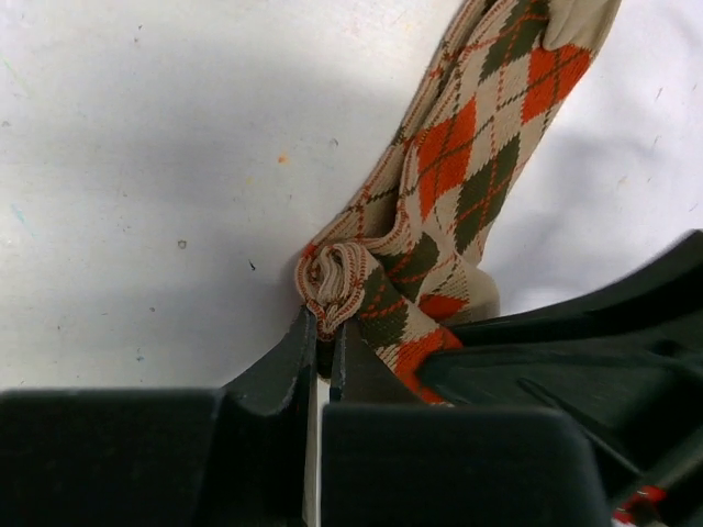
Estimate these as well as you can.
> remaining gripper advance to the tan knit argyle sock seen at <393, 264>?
The tan knit argyle sock seen at <393, 264>: 0.03 m.
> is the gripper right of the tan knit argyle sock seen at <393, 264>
No
